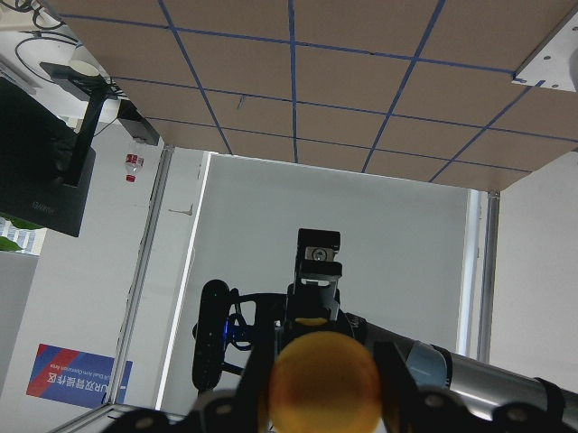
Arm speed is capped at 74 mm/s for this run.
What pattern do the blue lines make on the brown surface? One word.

Grid

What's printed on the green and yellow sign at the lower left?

The sign is actually red and blue, with white lettering on it.

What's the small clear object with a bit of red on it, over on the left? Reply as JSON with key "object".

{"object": "bottle"}

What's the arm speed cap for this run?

74 mm/s

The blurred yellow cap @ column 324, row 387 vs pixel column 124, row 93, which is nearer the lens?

The blurred yellow cap @ column 324, row 387.

